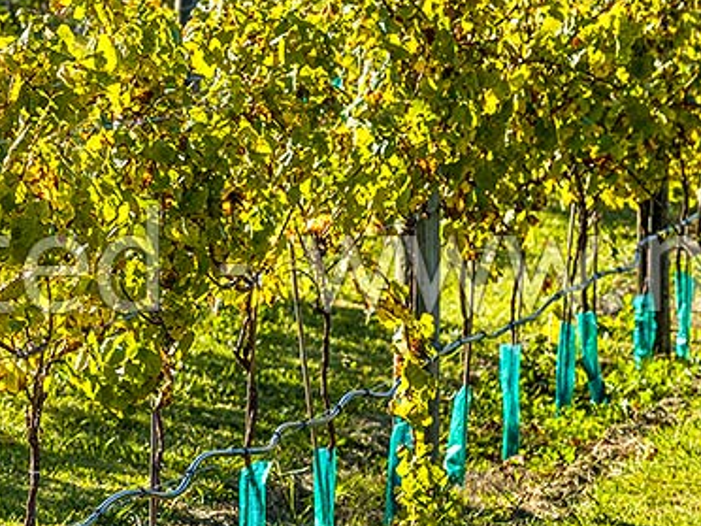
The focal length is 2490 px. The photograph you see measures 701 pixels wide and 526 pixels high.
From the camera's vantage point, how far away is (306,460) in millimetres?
12611

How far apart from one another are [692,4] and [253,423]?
4.01 meters

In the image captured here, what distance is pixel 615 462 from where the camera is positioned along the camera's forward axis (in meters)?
12.5

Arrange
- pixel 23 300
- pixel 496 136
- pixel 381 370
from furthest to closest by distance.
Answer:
pixel 381 370, pixel 496 136, pixel 23 300

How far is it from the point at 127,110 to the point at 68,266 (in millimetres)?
1178

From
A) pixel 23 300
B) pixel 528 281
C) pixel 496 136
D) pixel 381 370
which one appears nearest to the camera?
pixel 23 300

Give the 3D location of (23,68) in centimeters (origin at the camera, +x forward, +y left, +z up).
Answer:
(883, 114, 68)

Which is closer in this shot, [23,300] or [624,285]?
[23,300]

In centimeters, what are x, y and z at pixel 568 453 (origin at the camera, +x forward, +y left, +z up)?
(1248, -109, -96)

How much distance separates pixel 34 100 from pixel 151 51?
1301 mm

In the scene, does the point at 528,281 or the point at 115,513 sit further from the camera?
the point at 528,281

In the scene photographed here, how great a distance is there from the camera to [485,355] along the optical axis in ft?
48.9

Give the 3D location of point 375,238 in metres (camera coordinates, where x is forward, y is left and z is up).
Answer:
(11.78, -0.12, 0.12)

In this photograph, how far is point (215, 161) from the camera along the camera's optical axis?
9.44 meters

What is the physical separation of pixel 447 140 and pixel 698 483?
234 centimetres

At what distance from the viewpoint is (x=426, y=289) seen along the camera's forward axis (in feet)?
42.0

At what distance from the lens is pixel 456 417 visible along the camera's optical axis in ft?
39.1

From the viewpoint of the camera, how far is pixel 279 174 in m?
9.94

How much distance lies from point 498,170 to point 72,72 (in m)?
2.60

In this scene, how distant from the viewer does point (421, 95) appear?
11139 millimetres

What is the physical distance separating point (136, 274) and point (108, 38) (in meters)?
0.89

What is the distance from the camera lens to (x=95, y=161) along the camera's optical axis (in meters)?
9.01
